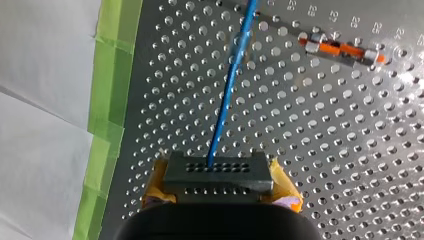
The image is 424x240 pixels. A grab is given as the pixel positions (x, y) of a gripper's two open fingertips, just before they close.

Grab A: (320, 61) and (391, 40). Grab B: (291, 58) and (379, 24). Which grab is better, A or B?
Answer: B

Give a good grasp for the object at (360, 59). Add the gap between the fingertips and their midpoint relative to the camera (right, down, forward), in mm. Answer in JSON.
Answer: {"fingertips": [[327, 74], [348, 21]], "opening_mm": 30, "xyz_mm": [70, -45, 170]}

